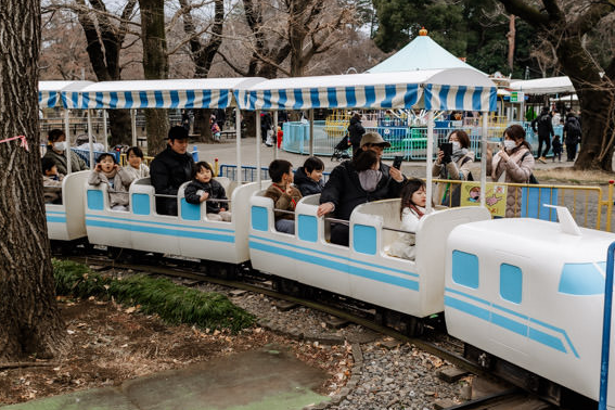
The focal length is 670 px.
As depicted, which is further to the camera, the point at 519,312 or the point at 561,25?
the point at 561,25

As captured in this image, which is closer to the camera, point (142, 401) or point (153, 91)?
point (142, 401)

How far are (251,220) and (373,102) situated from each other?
2.50m

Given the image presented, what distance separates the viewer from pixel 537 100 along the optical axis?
42.1m

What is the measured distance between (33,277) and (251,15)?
17157mm

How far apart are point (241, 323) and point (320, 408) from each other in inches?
80.1

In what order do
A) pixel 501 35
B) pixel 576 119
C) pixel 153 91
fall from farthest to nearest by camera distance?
pixel 501 35, pixel 576 119, pixel 153 91

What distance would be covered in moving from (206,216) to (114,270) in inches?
71.2

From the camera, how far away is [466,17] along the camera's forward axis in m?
46.3

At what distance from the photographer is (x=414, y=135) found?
23.7 meters

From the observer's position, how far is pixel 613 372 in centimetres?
442

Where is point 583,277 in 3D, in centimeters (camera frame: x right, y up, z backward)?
(192, -50, -468)

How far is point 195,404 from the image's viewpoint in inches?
210

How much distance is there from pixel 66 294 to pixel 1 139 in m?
2.85

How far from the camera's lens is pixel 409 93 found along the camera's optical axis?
6566 mm

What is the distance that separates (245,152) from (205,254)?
18.8 meters

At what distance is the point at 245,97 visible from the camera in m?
8.39

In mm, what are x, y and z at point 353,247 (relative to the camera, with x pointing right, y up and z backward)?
(484, -455, -7111)

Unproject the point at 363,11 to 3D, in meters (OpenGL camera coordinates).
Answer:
(4.66, 16.05, -54.90)

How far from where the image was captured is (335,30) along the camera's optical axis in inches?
885

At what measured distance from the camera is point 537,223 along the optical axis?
5.89 m

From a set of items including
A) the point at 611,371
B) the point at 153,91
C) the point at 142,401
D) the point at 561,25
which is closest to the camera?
the point at 611,371

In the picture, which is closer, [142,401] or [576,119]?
[142,401]
